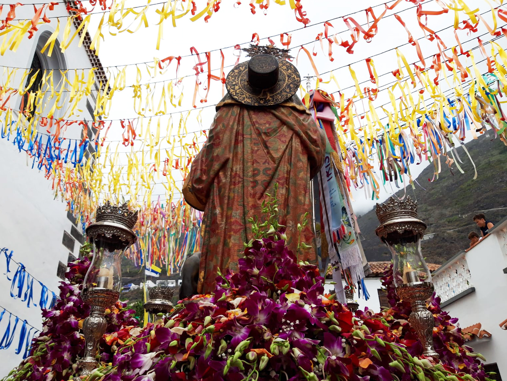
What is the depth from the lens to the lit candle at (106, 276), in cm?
224.2
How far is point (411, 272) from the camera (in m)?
2.236
